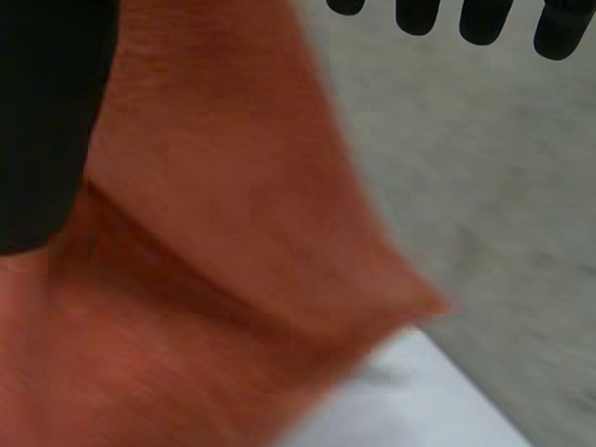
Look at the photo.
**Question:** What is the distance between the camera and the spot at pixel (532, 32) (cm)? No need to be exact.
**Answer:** 52 cm

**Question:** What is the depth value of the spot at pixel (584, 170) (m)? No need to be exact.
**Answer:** 0.47 m

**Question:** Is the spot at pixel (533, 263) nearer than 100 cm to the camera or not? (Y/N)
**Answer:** Y

